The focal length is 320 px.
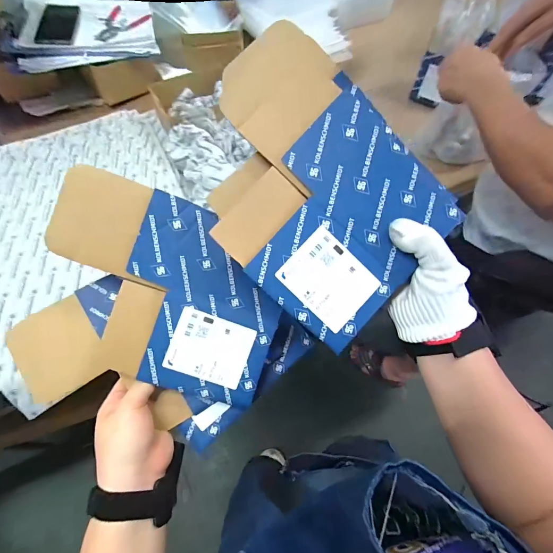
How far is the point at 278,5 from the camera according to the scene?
0.95 metres

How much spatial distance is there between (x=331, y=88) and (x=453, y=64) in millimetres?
443

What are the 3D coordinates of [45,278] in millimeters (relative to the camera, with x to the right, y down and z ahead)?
(-416, 3, 583)

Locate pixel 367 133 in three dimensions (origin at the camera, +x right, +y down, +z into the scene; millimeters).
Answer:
(79, -124, 280)

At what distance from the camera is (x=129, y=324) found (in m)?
0.32

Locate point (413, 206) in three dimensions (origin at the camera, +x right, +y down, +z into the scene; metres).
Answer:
(0.121, -0.062, 0.284)

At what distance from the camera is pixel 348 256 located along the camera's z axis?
28.2cm

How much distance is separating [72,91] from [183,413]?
2.884 ft

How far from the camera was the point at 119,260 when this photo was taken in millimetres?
302

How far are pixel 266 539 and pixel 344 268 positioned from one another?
229 millimetres

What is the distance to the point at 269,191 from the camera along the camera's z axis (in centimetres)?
28.1

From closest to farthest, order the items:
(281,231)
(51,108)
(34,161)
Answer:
1. (281,231)
2. (34,161)
3. (51,108)

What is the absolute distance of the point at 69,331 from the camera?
324 millimetres

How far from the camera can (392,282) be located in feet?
0.95

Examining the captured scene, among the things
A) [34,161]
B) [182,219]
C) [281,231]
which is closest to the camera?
[281,231]

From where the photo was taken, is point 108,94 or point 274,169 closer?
point 274,169

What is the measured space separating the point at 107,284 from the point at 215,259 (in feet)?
0.43

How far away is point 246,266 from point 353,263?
0.09m

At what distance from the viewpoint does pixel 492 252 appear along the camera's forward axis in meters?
0.59

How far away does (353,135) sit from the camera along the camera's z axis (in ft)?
0.92

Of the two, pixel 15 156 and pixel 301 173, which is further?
pixel 15 156

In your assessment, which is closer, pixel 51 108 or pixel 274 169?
pixel 274 169

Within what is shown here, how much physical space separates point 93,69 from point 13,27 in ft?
0.55
